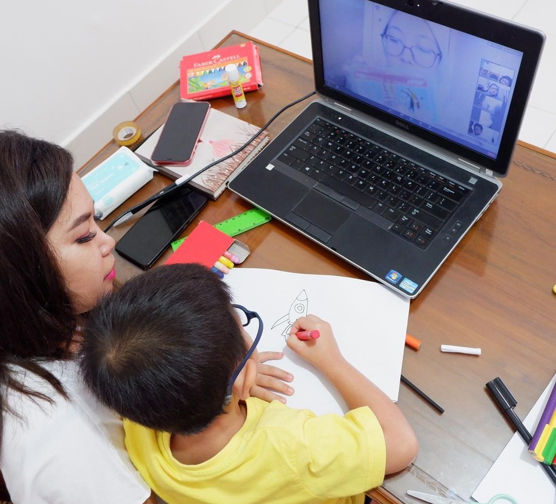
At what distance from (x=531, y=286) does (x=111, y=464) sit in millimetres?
628

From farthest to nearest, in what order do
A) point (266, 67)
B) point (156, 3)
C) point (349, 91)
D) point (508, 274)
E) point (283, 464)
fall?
point (156, 3)
point (266, 67)
point (349, 91)
point (508, 274)
point (283, 464)

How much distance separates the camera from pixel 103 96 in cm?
179

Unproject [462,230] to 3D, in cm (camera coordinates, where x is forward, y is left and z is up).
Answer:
(75, -28, 3)

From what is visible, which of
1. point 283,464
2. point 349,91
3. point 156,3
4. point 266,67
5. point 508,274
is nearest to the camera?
point 283,464

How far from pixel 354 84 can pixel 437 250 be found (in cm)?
33

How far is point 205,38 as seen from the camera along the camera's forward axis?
2.09 m

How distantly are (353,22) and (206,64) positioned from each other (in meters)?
0.44

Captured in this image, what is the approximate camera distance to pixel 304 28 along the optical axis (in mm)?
2205

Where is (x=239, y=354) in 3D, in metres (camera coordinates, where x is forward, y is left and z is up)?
(0.61, 0.05, -0.13)

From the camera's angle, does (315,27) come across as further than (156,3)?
No

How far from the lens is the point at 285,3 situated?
7.65 ft

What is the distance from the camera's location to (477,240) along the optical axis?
0.78 metres

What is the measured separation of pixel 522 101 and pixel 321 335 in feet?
1.35

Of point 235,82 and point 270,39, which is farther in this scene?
point 270,39

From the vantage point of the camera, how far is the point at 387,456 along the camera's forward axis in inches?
23.1

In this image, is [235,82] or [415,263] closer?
[415,263]

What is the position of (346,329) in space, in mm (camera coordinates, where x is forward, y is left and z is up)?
(729, -101, -115)

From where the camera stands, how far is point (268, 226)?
87 cm

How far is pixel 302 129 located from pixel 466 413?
0.55 m

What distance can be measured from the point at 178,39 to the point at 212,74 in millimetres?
1029

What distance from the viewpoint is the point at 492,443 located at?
613 millimetres

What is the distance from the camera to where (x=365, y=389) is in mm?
647
